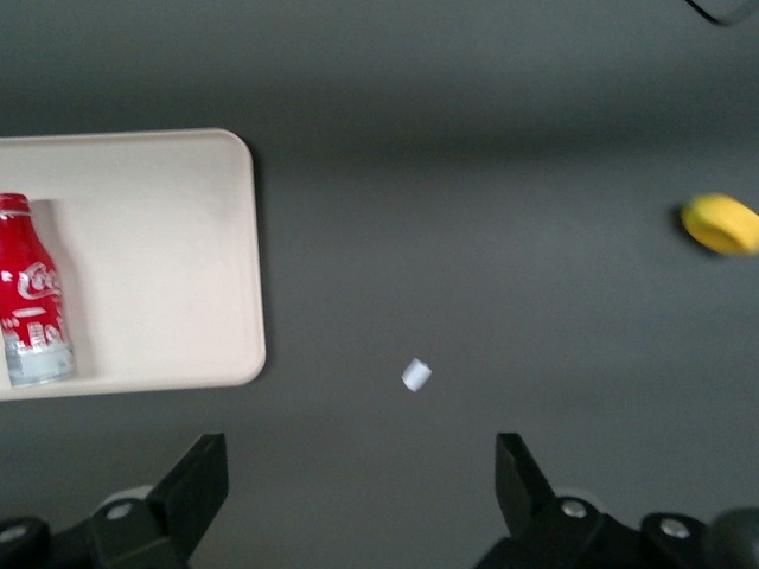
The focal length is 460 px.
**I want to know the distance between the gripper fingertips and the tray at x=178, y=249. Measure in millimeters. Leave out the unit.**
405

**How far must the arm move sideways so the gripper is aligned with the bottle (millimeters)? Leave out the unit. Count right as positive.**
-340

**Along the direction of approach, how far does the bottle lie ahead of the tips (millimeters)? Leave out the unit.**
287

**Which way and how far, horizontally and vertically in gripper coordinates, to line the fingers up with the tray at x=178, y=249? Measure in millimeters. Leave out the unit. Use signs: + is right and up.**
-213, 48

